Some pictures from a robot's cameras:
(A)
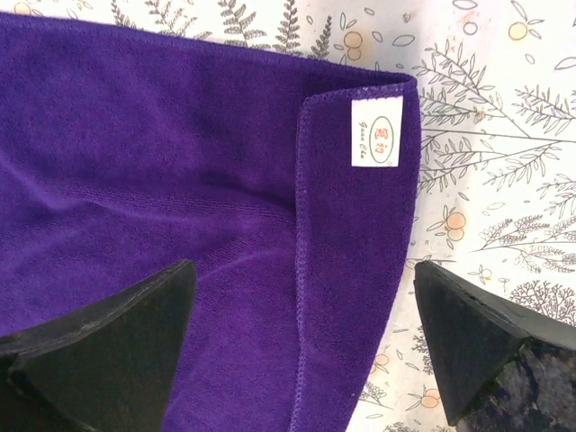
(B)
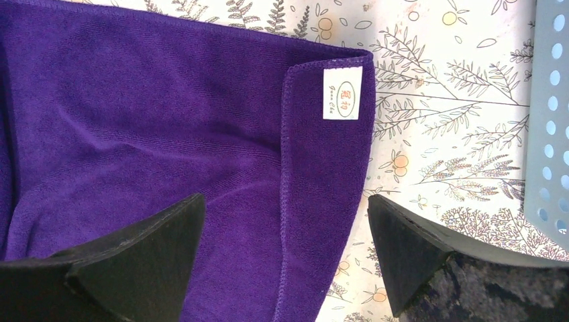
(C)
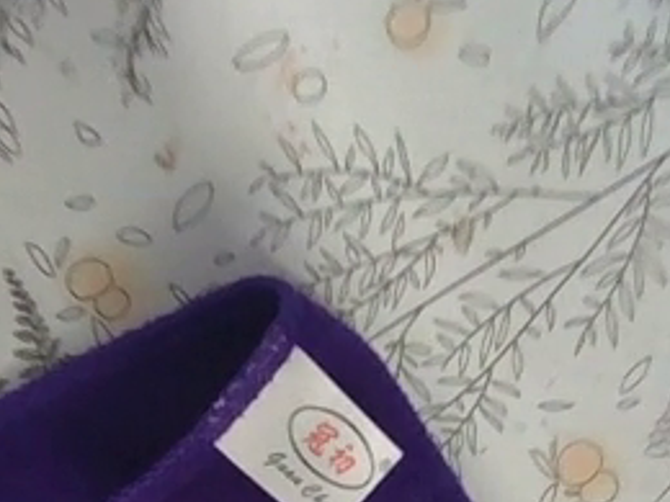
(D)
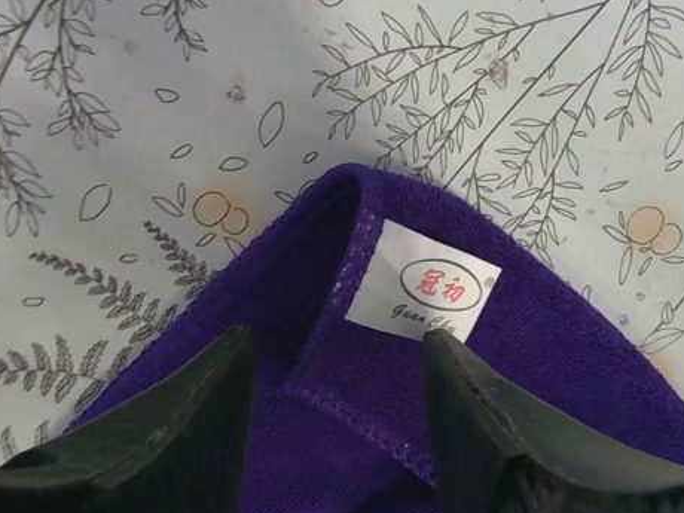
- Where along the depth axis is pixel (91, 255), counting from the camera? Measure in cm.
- 15.4 centimetres
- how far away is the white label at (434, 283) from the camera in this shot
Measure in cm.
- 15.3 centimetres
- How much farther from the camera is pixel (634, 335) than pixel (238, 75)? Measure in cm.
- 2.7 centimetres
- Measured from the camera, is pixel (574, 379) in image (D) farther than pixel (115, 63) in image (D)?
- yes
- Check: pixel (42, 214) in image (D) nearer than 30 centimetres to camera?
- yes
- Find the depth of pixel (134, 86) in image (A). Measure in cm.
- 21.0 centimetres
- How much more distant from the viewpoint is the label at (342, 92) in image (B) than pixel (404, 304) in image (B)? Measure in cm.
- 8.3 centimetres
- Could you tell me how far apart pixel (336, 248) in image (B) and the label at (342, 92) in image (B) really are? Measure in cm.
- 11.8 centimetres
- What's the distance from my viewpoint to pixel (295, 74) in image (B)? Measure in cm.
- 18.5 centimetres
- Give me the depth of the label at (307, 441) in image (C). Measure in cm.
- 21.8 centimetres
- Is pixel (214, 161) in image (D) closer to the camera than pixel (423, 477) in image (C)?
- yes
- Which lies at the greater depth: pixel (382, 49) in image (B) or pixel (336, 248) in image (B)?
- pixel (336, 248) in image (B)
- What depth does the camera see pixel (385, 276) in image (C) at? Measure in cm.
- 22.7 centimetres
